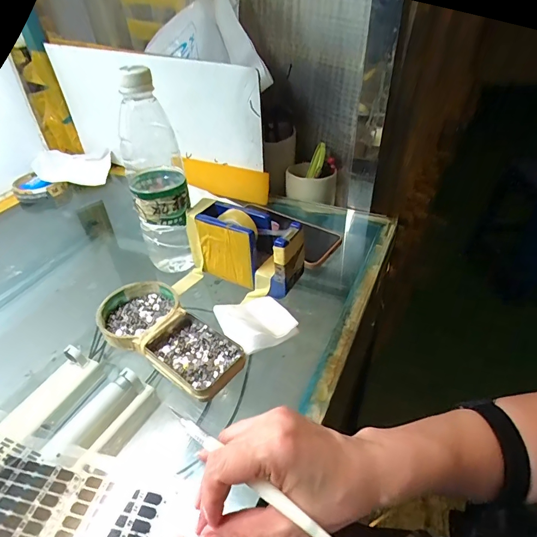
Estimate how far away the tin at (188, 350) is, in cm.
35.9
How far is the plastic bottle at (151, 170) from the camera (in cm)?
41.8
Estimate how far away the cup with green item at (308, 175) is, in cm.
60.9
